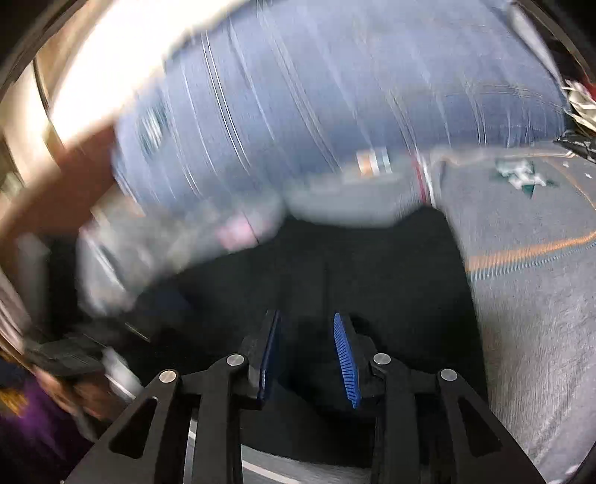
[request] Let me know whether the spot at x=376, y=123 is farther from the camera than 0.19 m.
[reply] yes
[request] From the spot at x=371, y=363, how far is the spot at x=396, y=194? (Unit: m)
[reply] It's about 0.215 m.
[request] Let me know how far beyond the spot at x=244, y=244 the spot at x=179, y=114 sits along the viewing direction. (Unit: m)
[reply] Around 0.123 m deeper.
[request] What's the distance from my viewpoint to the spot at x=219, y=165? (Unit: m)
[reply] Close to 0.458 m.
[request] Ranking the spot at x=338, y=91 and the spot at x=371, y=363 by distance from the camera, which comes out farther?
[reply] That would be the spot at x=338, y=91.
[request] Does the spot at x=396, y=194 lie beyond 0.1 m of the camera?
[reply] yes
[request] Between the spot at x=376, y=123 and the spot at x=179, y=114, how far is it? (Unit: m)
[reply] roughly 0.453 m
